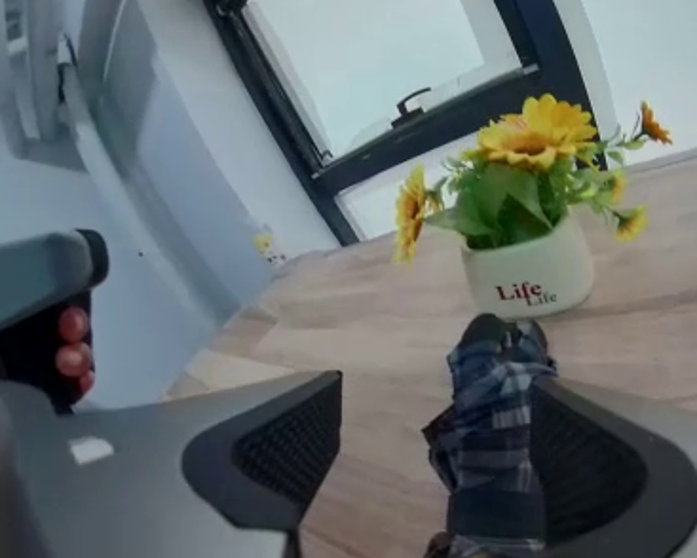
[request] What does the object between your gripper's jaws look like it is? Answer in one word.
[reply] Umbrella
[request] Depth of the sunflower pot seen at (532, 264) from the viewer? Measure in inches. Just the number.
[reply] 7.7
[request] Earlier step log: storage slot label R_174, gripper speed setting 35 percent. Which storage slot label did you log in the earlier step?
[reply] The storage slot label I logged was R_174.
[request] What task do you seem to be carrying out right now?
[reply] I seem to be picking up or placing a folded plaid umbrella-like object on a wooden table.
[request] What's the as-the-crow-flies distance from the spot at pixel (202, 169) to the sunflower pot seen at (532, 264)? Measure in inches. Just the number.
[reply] 41.1
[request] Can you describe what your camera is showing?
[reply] A gripper is around a dark plaid folded object above a wooden surface, with a white pot of yellow artificial-looking sunflowers and a dark-framed window behind it.
